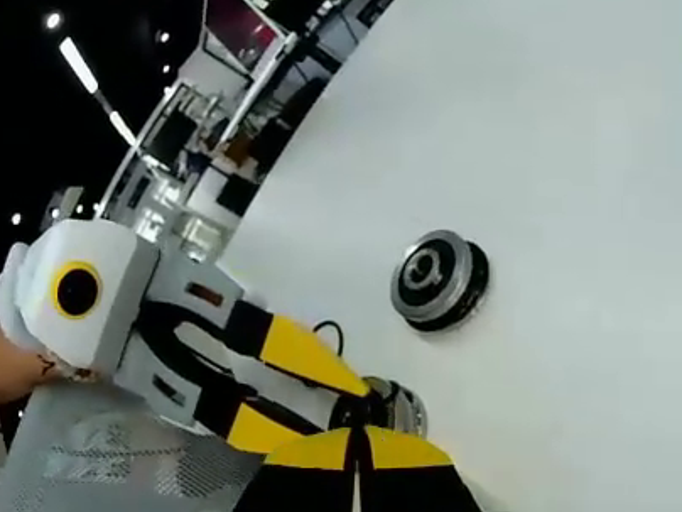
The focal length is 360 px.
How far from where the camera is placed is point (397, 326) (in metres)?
0.170

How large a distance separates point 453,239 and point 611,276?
6.6cm

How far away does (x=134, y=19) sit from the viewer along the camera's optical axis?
9.160 feet

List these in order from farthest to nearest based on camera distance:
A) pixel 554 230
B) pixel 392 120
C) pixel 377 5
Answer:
pixel 377 5 > pixel 392 120 > pixel 554 230

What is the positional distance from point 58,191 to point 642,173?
192.34 inches

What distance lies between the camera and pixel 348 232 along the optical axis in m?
0.260

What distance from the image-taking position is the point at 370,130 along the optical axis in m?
0.327

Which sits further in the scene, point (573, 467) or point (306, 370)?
point (306, 370)

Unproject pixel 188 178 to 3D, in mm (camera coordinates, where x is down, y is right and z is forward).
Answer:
(-875, -1744, 3740)

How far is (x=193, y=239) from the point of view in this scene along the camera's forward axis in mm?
4653

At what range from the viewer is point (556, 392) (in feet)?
0.305

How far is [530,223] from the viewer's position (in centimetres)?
13.3

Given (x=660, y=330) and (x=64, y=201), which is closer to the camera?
(x=660, y=330)

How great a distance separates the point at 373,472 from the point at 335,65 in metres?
0.867

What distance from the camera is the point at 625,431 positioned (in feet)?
0.223

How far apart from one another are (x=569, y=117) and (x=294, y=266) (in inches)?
9.49

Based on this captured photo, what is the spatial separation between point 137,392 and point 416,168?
0.708 ft

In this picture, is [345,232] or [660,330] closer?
[660,330]

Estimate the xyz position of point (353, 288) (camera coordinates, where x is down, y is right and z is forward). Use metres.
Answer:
(0.020, 0.008, 0.217)

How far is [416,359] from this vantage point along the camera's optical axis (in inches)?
5.93

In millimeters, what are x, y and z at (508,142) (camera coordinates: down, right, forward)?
(-60, 88, 167)

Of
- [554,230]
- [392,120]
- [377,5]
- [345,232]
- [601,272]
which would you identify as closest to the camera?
[601,272]

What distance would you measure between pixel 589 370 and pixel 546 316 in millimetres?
27
